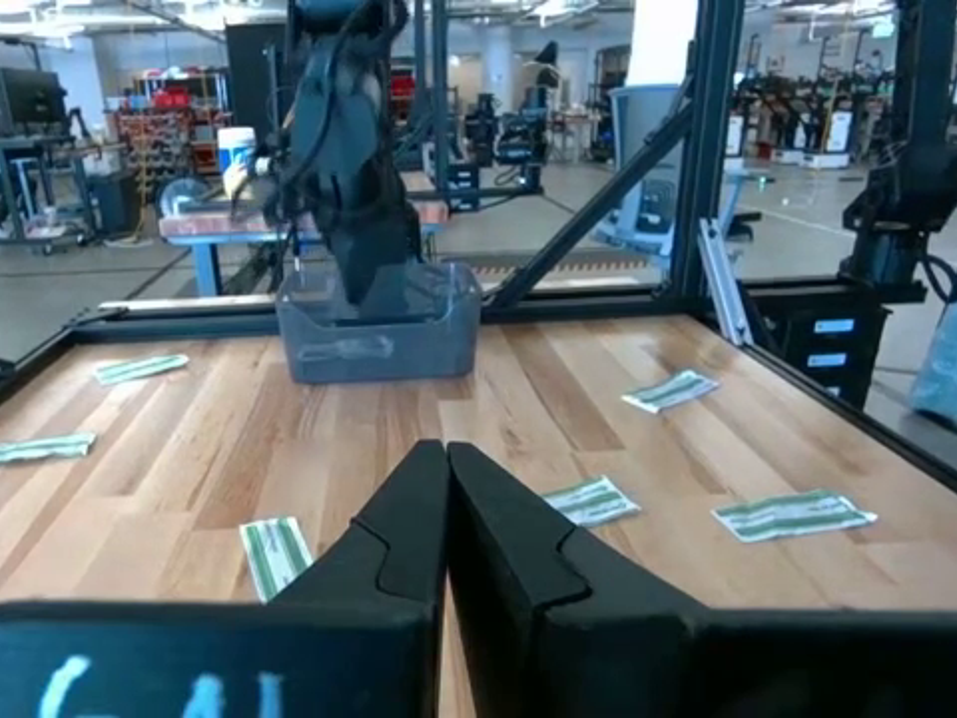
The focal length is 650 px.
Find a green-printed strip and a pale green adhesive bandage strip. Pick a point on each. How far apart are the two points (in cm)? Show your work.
Green-printed strip: at (818, 495), depth ≈ 41.8 cm
Pale green adhesive bandage strip: at (278, 551), depth ≈ 39.1 cm
Gap across the image ≈ 34.9 cm
Depth gap = 41.8 − 39.1 = 2.7 cm
Total distance = √(gap across the image² + depth gap²) = √(34.9² + 2.7²) = 35.0 cm
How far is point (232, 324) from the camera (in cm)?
77.8
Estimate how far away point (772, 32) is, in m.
4.042
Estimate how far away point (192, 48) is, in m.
4.201
